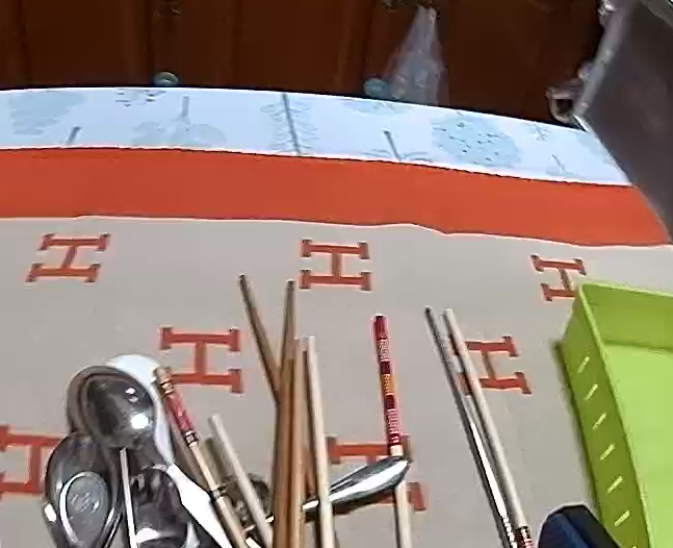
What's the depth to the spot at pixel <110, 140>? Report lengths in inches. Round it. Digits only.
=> 19
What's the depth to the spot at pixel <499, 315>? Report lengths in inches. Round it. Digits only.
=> 16
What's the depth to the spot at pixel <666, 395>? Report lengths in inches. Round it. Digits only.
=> 15
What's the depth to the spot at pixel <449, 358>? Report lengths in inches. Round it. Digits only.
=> 15
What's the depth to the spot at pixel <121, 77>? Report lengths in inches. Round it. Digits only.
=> 40
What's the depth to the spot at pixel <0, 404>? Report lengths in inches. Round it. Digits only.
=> 12
